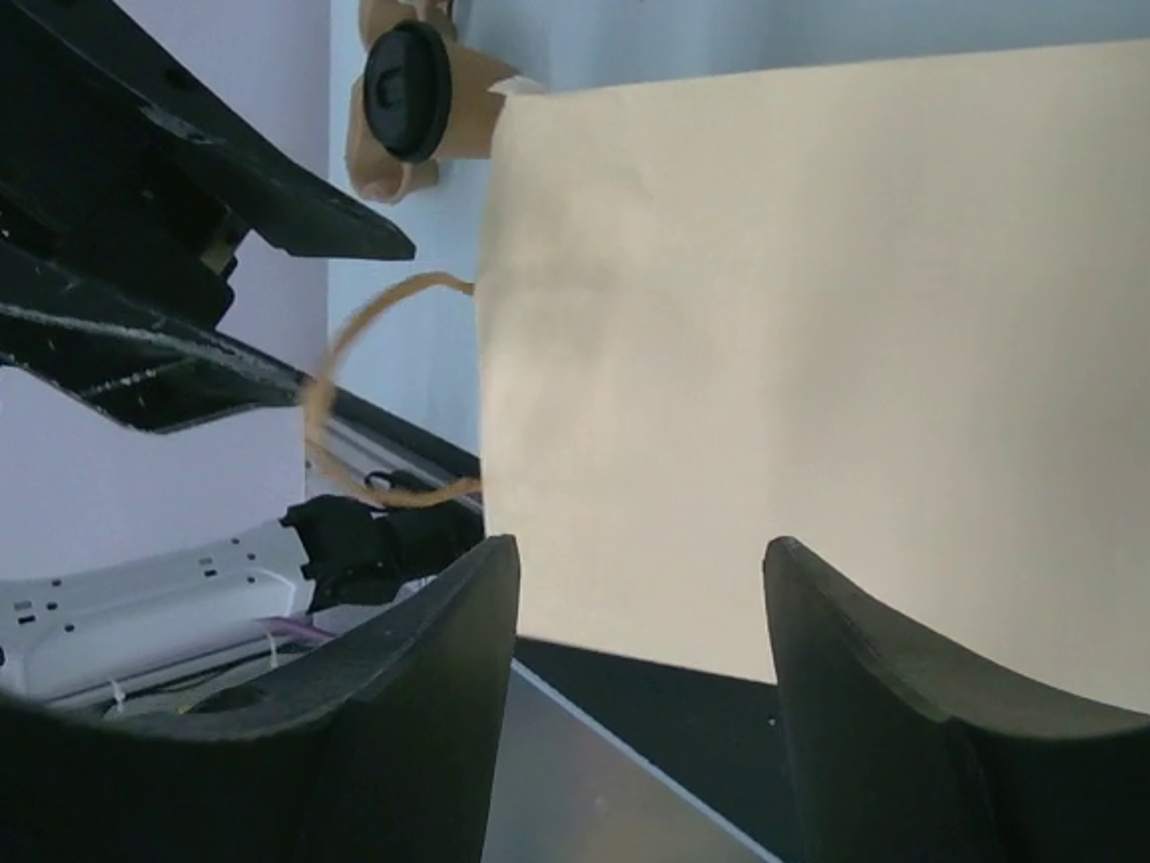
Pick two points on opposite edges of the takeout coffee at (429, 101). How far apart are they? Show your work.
Physical size ~ 8.0 cm
Edge pixels: (411, 162), (449, 40)
Size in pixels = sqrt((449 - 411)**2 + (162 - 40)**2) = 128 px
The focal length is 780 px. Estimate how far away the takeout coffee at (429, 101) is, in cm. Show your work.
Depth = focal length * physical size / size in pixels = 780 * 8.0 / 128 = 48.8 cm
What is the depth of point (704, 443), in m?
0.278
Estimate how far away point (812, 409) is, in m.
0.262
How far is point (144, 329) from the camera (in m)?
0.213
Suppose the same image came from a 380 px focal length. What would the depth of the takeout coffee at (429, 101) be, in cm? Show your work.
Depth = focal length * physical size / size in pixels = 380 * 8.0 / 128 = 23.8 cm
